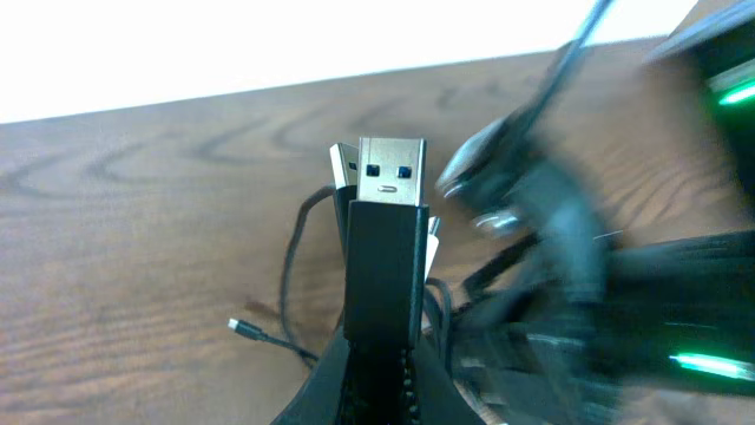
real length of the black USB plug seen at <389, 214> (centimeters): 5
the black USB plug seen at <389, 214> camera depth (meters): 0.08
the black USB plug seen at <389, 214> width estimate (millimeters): 17
